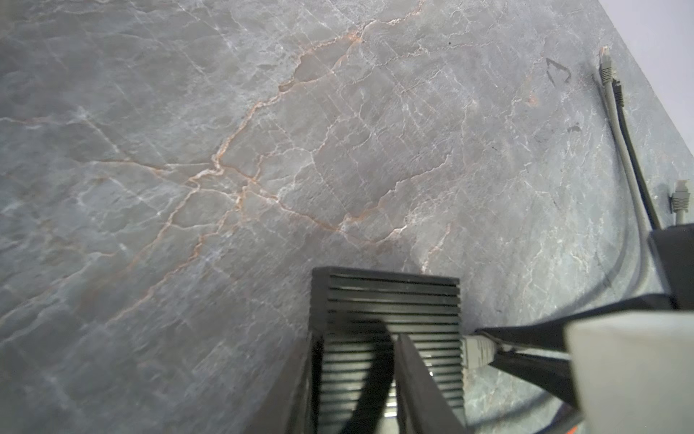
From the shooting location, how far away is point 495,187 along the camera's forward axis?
0.599ft

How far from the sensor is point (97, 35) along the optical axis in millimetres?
109

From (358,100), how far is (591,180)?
245 mm

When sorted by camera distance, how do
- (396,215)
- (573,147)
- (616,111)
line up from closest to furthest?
(396,215)
(573,147)
(616,111)

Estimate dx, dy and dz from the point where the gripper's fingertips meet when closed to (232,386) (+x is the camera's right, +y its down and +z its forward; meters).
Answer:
(-0.047, 0.014, 0.004)

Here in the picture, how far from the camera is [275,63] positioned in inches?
5.47

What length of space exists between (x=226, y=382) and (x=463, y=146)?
191 mm

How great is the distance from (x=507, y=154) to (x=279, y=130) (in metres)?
0.177

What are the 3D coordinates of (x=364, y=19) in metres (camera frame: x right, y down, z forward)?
(0.009, -0.129, 0.173)

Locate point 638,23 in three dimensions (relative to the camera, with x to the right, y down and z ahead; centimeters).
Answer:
(43.0, -26.7, 36.5)

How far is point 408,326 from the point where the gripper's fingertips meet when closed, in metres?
0.026

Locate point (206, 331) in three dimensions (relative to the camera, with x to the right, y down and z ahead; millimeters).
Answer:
(-59, 45, 99)

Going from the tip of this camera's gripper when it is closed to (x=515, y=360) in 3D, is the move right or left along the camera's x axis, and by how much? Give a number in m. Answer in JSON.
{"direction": "right", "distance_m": 0.081}

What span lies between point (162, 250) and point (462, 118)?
0.664 ft

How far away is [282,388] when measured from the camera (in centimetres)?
6.7

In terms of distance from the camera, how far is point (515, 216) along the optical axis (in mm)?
183

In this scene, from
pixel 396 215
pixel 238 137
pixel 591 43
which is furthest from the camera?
pixel 591 43

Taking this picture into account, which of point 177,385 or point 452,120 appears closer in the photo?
point 177,385

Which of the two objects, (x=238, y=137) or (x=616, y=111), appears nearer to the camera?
(x=238, y=137)

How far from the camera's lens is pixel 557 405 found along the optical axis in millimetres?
155

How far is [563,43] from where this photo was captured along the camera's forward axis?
28.5 centimetres

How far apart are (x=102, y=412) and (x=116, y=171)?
3.25 inches

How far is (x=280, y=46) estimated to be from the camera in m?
0.143

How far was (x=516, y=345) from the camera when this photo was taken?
4.68 inches

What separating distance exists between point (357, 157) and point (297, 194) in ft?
0.139

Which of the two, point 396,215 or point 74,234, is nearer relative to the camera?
point 74,234

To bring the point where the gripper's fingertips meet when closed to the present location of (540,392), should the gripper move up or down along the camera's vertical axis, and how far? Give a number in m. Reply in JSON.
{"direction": "down", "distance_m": 0.054}
